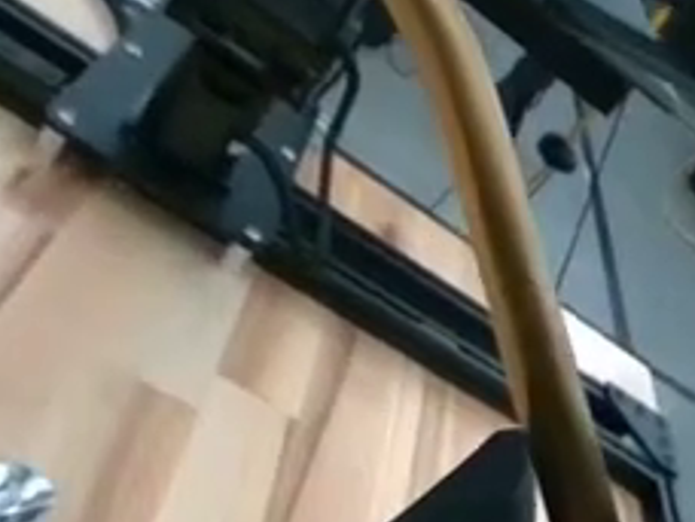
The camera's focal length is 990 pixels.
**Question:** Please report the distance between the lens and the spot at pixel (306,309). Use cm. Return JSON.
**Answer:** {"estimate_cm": 57.5}

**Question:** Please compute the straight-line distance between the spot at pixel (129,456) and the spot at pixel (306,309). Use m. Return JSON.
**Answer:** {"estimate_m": 0.168}

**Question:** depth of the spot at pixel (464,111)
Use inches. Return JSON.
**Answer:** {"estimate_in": 3.8}

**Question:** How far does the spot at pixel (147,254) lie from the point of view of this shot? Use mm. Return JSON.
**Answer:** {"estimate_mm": 532}

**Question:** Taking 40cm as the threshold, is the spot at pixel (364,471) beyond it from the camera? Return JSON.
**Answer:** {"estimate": true}

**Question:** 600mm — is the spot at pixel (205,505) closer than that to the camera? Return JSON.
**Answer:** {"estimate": true}

